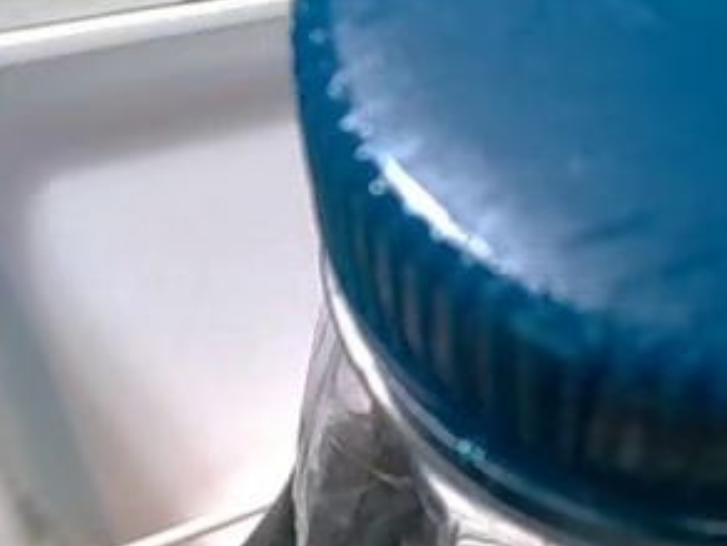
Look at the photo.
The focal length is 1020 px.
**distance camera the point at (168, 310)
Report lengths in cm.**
26.8cm

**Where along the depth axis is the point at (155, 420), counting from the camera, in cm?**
26.1cm

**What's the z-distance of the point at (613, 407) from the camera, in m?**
0.051m

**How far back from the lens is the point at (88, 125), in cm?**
27.1cm

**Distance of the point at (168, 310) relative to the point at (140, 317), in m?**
0.007m

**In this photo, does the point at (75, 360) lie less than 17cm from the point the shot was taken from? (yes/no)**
No

